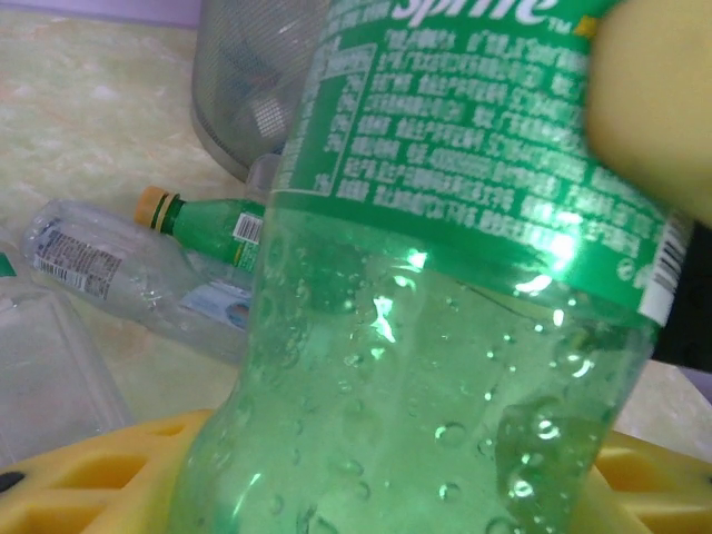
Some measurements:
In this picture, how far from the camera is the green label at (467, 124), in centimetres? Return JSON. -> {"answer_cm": 5.4}
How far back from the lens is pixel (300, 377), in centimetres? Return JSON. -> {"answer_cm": 6.2}
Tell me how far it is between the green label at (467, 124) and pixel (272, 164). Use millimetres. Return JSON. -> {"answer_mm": 303}
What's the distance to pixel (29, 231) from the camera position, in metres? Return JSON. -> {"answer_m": 0.239}
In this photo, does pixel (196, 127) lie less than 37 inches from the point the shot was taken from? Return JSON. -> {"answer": true}
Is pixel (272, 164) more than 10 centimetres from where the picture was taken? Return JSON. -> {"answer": true}
